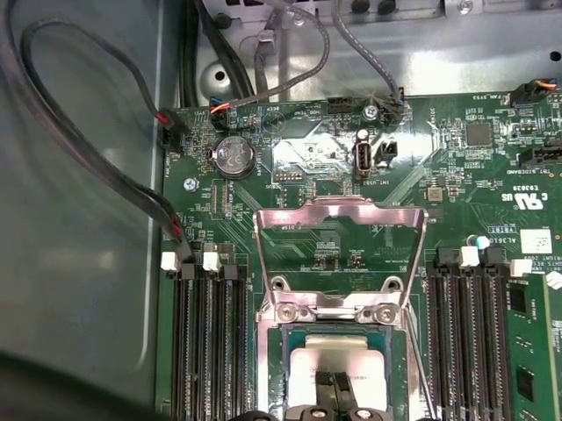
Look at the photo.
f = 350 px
> Quick one: depth of the spot at pixel [114, 197], in millimeters?
Roughly 149 mm from the viewpoint.
> Please report the distance between the lens and the spot at pixel [417, 94]. Give it in millimeters.
Approximately 189 mm.
> Depth reading at the spot at pixel [307, 88], in millimeters?
Estimated at 196 mm.
